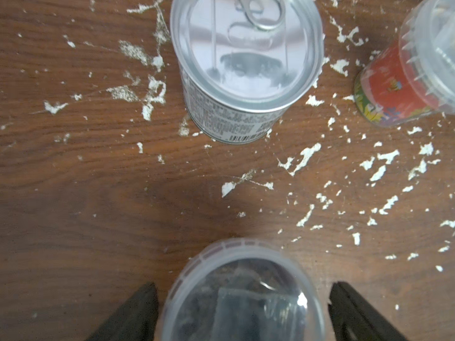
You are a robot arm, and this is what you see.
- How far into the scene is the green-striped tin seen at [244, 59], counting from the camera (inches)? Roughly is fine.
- 4 inches.
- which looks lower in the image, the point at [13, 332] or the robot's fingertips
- The point at [13, 332].
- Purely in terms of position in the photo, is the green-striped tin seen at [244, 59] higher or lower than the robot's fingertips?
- Higher.
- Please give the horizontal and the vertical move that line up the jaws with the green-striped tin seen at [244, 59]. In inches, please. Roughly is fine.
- 0 inches right, 3 inches up.
